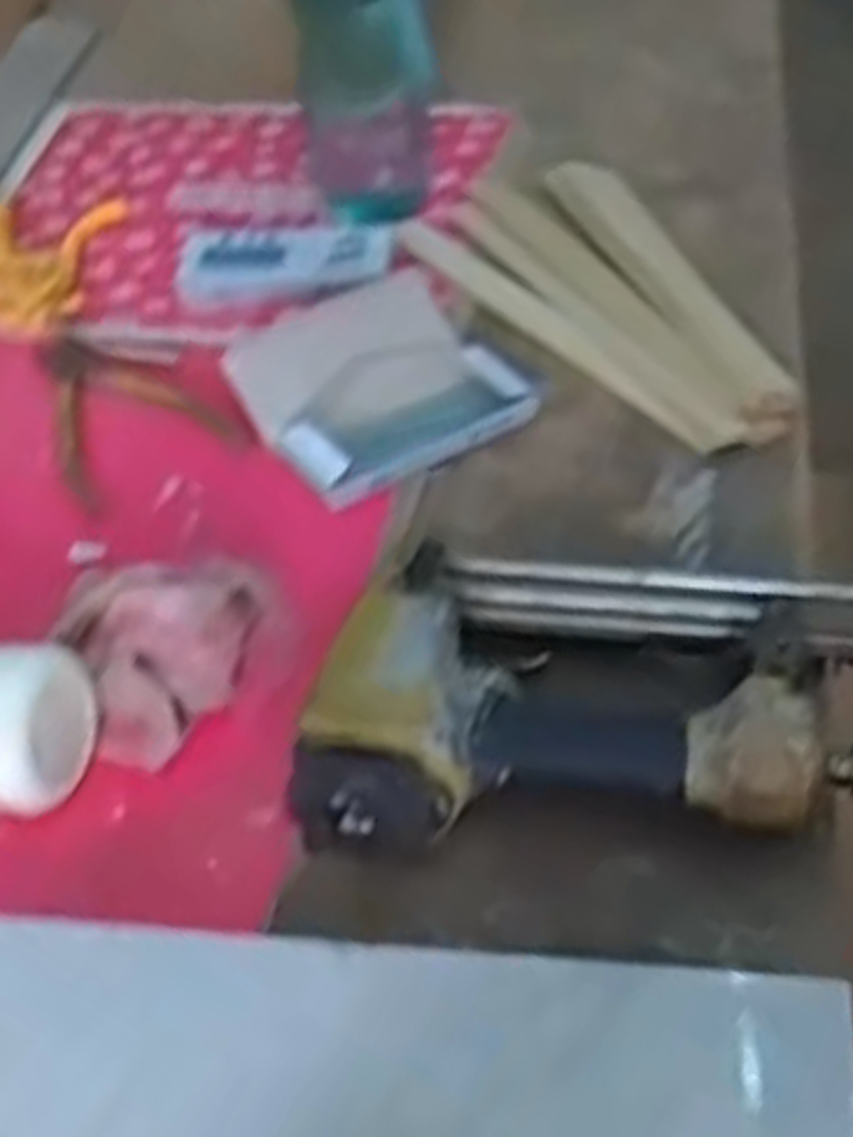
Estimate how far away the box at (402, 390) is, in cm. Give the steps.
Opposite edges: (267, 444), (486, 346)
True span parallel to the image plane ≈ 12.7 cm
Span in the image = sqrt((486 - 267)^2 + (444 - 346)^2) = 240 px
Focal length ≈ 1470 px
Distance from the camera = focal length * true span / span in the image = 1470 * 12.7 / 240 = 77.8 cm
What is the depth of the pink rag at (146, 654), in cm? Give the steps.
Opposite edges: (49, 636), (251, 636)
True span parallel to the image plane ≈ 8.7 cm
Span in the image = 251 - 49 = 202 px
Distance from the camera = focal length * true span / span in the image = 1470 * 8.7 / 202 = 63.3 cm
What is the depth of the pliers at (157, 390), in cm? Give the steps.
Opposite edges: (77, 500), (237, 424)
True span parallel to the image plane ≈ 9.6 cm
Span in the image = sqrt((237 - 77)^2 + (500 - 424)^2) = 177 px
Distance from the camera = focal length * true span / span in the image = 1470 * 9.6 / 177 = 79.7 cm
